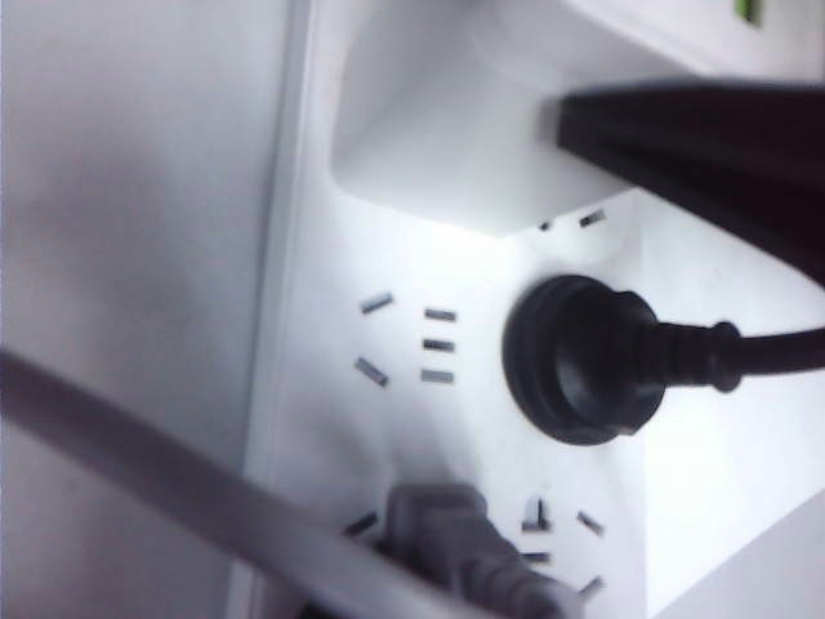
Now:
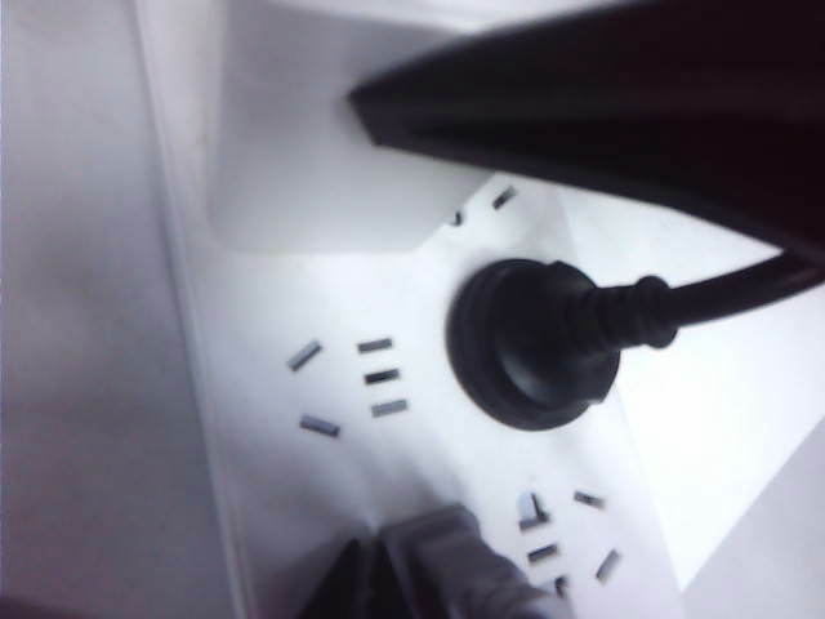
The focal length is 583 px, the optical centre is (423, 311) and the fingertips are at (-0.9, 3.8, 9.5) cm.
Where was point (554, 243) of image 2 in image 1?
[627, 273]
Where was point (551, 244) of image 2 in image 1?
[623, 273]
